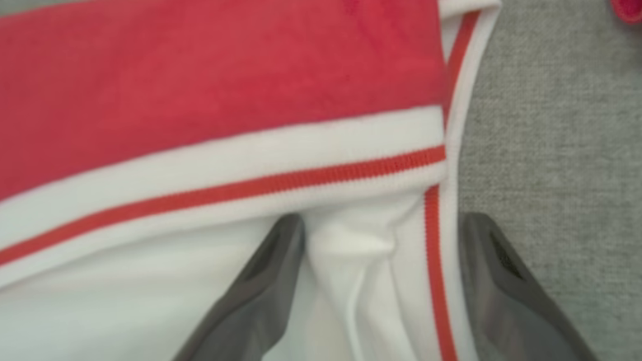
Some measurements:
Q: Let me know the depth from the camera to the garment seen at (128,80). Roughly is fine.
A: 5 inches
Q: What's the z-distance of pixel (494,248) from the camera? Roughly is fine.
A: 3 inches
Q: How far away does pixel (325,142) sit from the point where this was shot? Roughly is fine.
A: 4 inches
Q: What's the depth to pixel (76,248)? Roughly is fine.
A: 4 inches
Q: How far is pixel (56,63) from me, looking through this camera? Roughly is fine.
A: 5 inches
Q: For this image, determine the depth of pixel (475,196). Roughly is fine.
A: 4 inches
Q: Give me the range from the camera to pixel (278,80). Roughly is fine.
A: 4 inches
